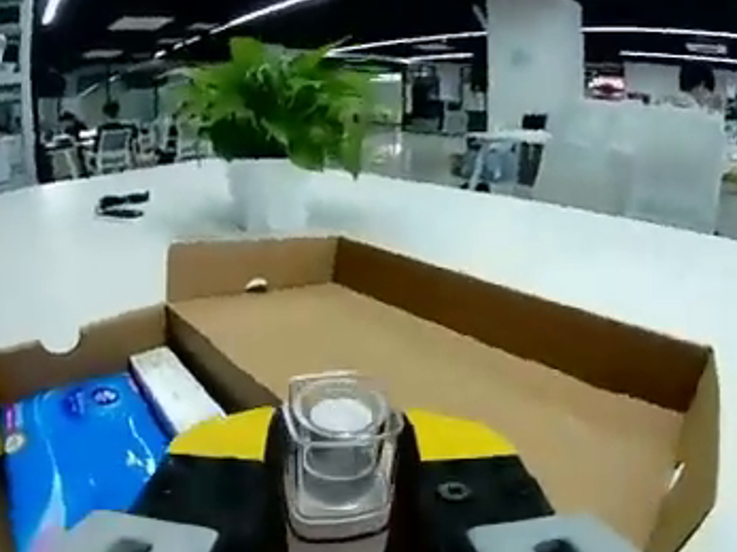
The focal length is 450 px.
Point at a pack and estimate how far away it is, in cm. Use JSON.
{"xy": [81, 442], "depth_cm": 18.2}
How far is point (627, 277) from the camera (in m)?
0.496
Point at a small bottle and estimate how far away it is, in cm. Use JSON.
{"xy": [338, 512], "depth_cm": 9.9}
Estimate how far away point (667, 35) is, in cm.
365.4
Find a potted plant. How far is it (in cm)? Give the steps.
Location: (285, 119)
Edges: (200, 130), (361, 143)
Size in pixels = √((361 - 200)² + (143 - 130)²) = 162 px
True size ≈ 27.3 cm
Distance = focal length · true size / size in pixels = 450 · 27.3 / 162 = 75.8 cm
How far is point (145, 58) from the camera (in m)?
5.047
